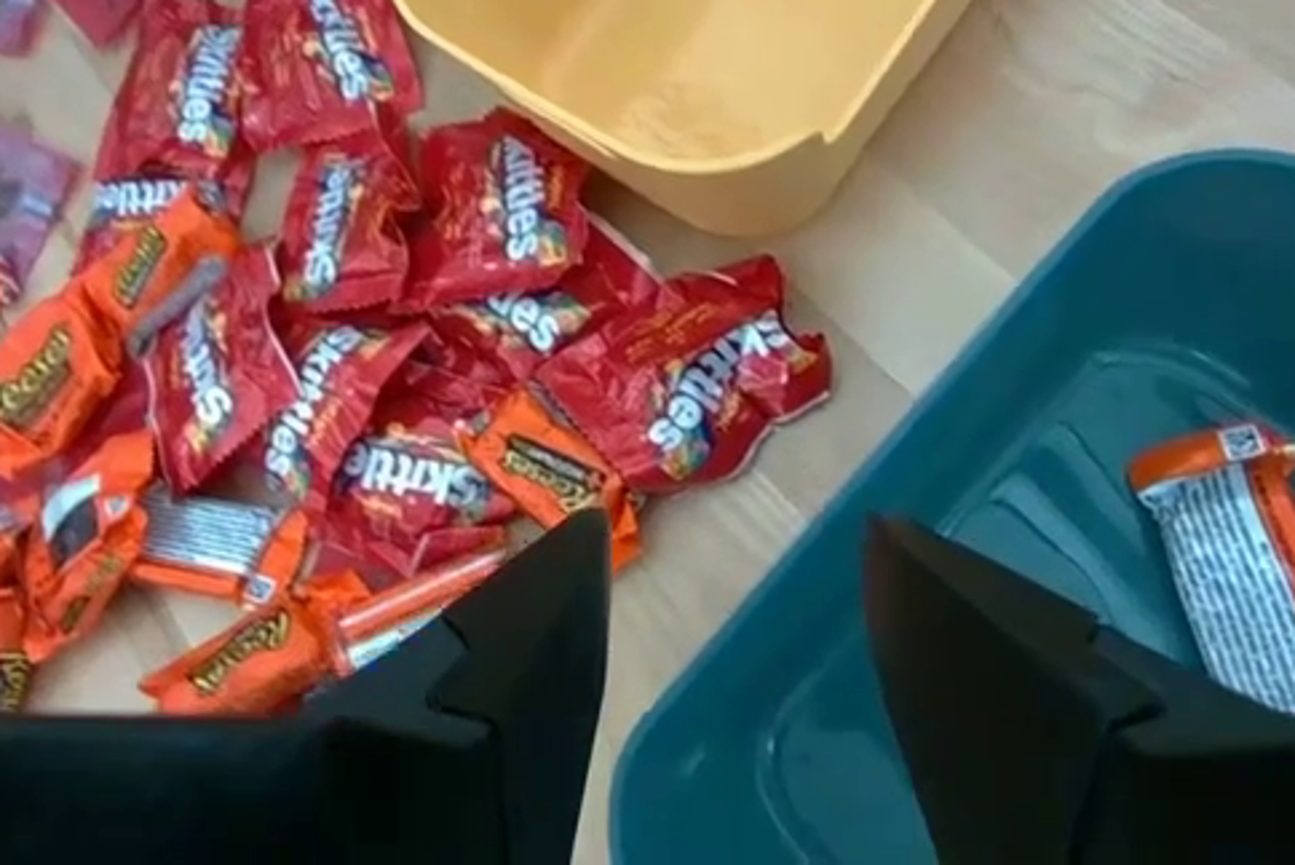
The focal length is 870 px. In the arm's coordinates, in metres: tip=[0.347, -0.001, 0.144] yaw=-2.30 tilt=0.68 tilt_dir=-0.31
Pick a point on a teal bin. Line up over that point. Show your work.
Teal bin: pixel (1191, 253)
Going straight down, the gripper lands at: (828, 565)
Gap right in the image ≈ 0.083 m
Gap up in the image ≈ 0.071 m
Image right, in the arm's axes = (cos(yaw), sin(yaw)) = (cos(-2.30), sin(-2.30)) = (-0.666, -0.746)
Image up, in the arm's axes = (-sin(yaw), cos(yaw)) = (0.746, -0.666)
Move = gap right * image right + gap up * image up = 0.083 * (-0.666, -0.746) + 0.071 * (0.746, -0.666) = (-0.002, -0.109) m
Target = tip + move = (0.347, -0.001) + (-0.002, -0.109) = (0.345, -0.110) m
Length of the move = sqrt((-0.002)^2 + (-0.109)^2) = 0.109 m
Lined up already (within 0.02 m)? 0.109 >= 0.02, so no
